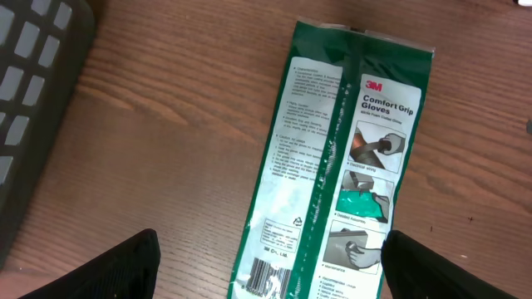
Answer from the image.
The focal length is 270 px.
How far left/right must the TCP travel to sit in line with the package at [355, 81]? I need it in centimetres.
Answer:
Right: 8.3 cm.
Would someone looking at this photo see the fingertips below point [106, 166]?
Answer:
Yes.
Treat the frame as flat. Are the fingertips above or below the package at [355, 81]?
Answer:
Below.
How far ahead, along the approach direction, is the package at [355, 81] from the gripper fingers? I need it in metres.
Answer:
~0.188 m.
